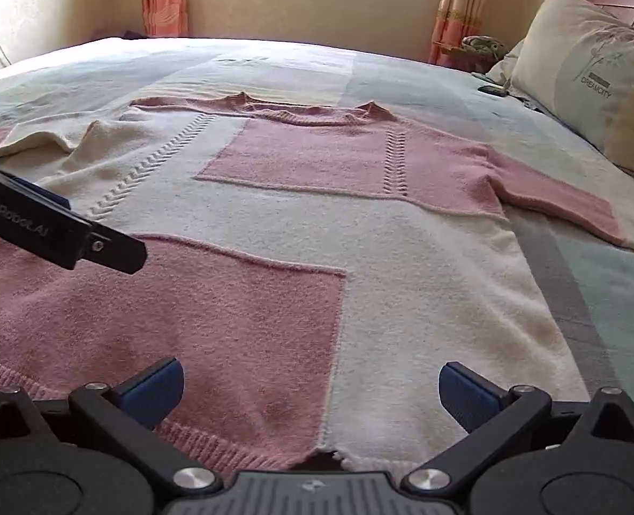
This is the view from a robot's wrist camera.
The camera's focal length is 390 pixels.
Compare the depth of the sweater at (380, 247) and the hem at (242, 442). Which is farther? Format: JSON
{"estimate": "sweater"}
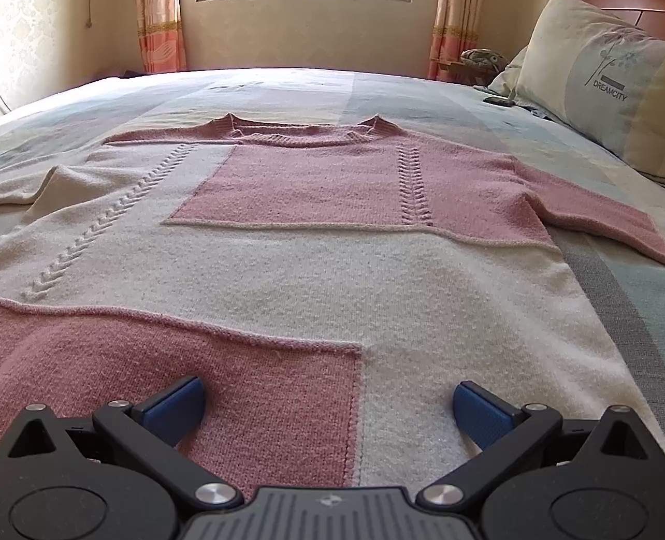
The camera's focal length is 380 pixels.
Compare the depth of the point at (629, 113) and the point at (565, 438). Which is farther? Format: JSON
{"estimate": "point at (629, 113)"}
